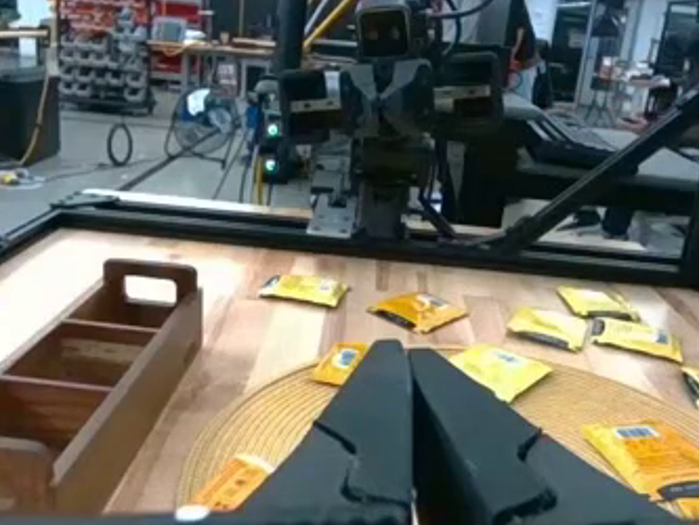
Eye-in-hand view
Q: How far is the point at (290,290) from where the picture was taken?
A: approx. 67.7 centimetres
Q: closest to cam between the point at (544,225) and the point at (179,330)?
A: the point at (179,330)
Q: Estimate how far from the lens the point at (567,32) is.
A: approx. 414.9 centimetres
